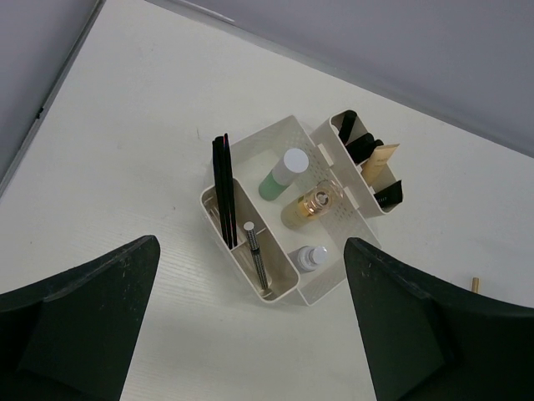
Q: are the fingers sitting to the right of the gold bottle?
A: no
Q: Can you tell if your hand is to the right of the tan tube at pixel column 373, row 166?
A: no
